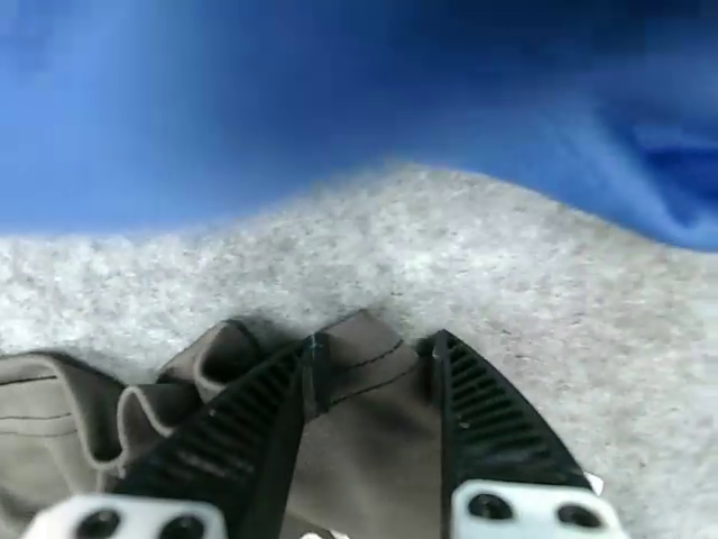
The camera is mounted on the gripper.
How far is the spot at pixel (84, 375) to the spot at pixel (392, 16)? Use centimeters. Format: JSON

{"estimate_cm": 11.7}

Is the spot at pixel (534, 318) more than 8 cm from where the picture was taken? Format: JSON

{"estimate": true}

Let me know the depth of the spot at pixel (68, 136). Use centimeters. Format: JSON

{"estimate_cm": 10.4}

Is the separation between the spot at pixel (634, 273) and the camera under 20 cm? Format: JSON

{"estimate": true}

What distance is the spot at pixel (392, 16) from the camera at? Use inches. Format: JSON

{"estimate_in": 3.4}

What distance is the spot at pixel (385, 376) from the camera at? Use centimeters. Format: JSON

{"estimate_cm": 12.3}

